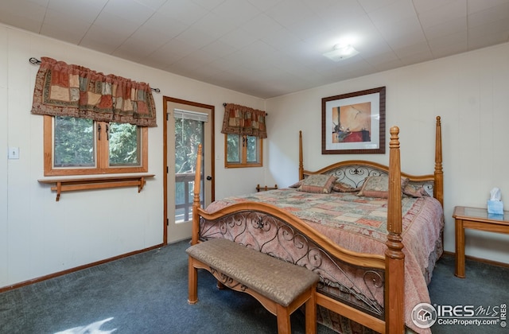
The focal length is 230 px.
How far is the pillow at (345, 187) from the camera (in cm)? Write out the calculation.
Endpoints: (332, 185), (359, 191)
Physical span ≈ 39.7 cm
Apparent span = √((359 − 332)² + (191 − 185)²) = 28 px
Distance = focal length × physical span / apparent span = 230 × 39.7 / 28 = 326.1 cm
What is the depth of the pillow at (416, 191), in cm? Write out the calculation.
Endpoints: (403, 188), (430, 195)
Physical span ≈ 34.3 cm
Apparent span = √((430 − 403)² + (195 − 188)²) = 28 px
Distance = focal length × physical span / apparent span = 230 × 34.3 / 28 = 281.7 cm
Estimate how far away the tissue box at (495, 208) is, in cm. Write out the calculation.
Endpoints: (487, 207), (503, 207)
Physical span ≈ 17.5 cm
Apparent span = 503 − 487 = 16 px
Distance = focal length × physical span / apparent span = 230 × 17.5 / 16 = 251.6 cm
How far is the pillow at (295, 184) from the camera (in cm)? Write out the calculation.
Endpoints: (289, 187), (303, 180)
Physical span ≈ 26.0 cm
Apparent span = √((303 − 289)² + (187 − 180)²) = 16 px
Distance = focal length × physical span / apparent span = 230 × 26.0 / 16 = 373.8 cm
